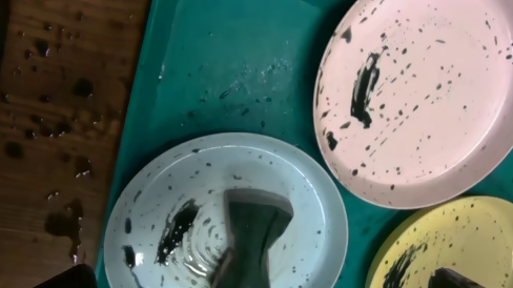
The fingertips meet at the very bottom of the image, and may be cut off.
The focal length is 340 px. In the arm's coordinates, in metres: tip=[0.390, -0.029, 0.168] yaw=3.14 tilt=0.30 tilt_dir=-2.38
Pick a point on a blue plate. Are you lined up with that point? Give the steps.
Blue plate: at (157, 214)
Going straight down, the gripper lands at: (212, 152)
Error right in the picture ≈ -0.043 m
Error up in the picture ≈ -0.048 m
Picture right, in the arm's axes = (cos(yaw), sin(yaw)) = (cos(3.14), sin(3.14)) = (-1.000, 0.002)
Picture up, in the arm's axes = (-sin(yaw), cos(yaw)) = (-0.002, -1.000)
Move = error right · picture right + error up · picture up = -0.043 · (-1.000, 0.002) + (-0.048) · (-0.002, -1.000) = (0.043, 0.048) m
New position = tip + move = (0.390, -0.029) + (0.043, 0.048) = (0.433, 0.019) m
Distance to move = √(0.043² + 0.048²) = 0.064 m
Lined up (within 0.02 m)? 0.064 ≥ 0.02, so no
